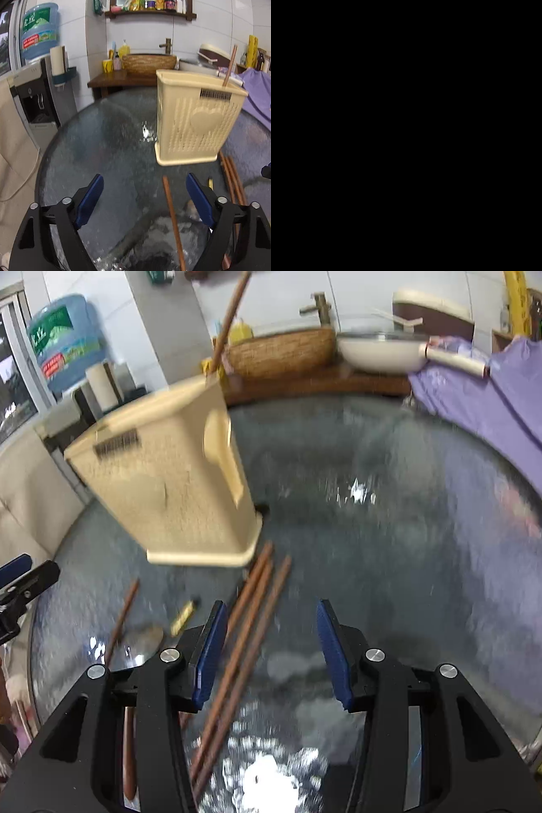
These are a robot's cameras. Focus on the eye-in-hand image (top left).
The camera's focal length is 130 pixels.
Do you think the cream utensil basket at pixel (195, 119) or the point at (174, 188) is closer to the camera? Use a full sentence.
Between the cream utensil basket at pixel (195, 119) and the point at (174, 188), the one that comes first in depth is the cream utensil basket at pixel (195, 119).
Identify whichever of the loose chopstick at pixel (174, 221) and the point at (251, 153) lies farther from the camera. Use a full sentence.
Given the loose chopstick at pixel (174, 221) and the point at (251, 153), the farther one from the lens is the point at (251, 153).
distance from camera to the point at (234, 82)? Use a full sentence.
The depth of the point at (234, 82) is 0.557 m.
